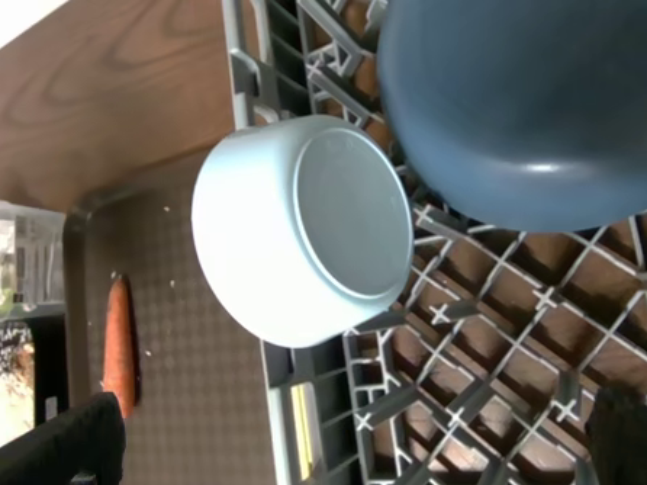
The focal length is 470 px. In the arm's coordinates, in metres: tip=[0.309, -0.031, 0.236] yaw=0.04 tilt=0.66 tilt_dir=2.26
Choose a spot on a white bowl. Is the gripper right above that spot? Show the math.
White bowl: at (302, 231)
Where the gripper would land: (515, 340)
Gap right in the picture ~ -0.058 m
Gap up in the picture ~ 0.053 m
Picture right, in the arm's axes = (cos(yaw), sin(yaw)) = (cos(0.04), sin(0.04)) = (0.999, 0.040)
Picture up, in the arm's axes = (-sin(yaw), cos(yaw)) = (-0.040, 0.999)
Move = gap right * picture right + gap up * picture up = -0.058 * (0.999, 0.040) + 0.053 * (-0.040, 0.999) = (-0.060, 0.051) m
New position = tip + move = (0.309, -0.031) + (-0.060, 0.051) = (0.249, 0.020) m
Distance to move = sqrt((-0.060)**2 + 0.051**2) = 0.079 m
Lined up (within 0.02 m)? 0.079 >= 0.02, so no
